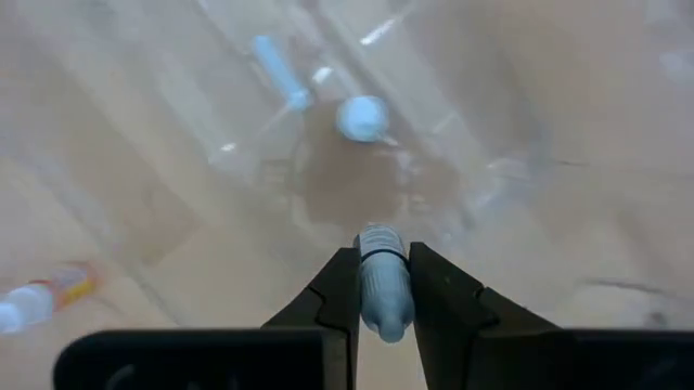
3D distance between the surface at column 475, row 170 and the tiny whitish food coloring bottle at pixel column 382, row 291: 12 centimeters
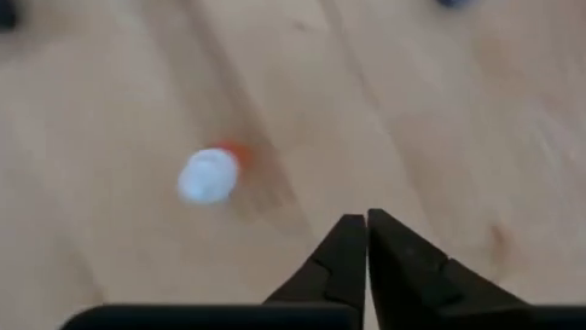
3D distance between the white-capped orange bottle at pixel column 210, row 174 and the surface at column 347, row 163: 6 centimeters
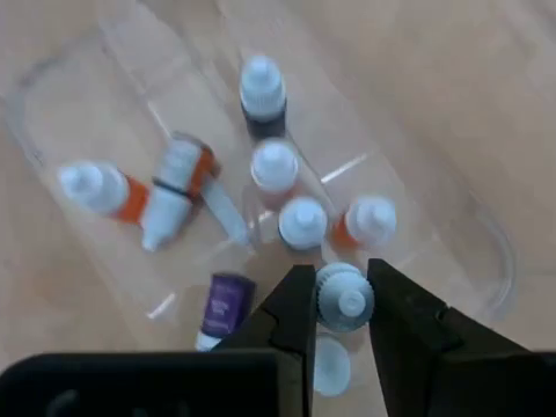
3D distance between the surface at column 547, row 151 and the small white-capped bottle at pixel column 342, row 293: 15 centimeters
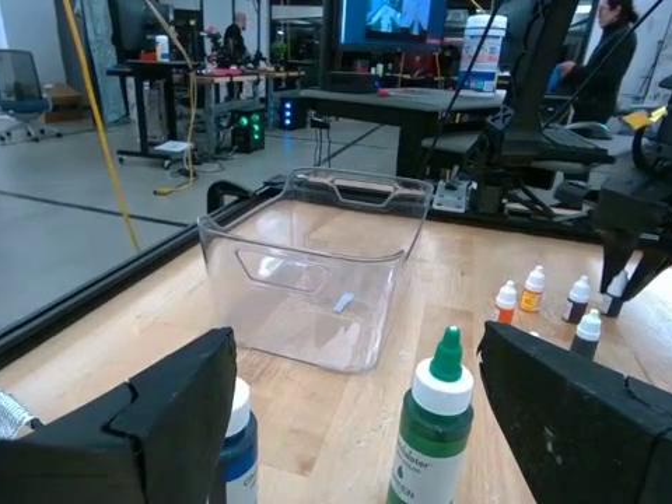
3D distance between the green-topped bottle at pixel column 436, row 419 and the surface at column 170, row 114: 370 centimeters
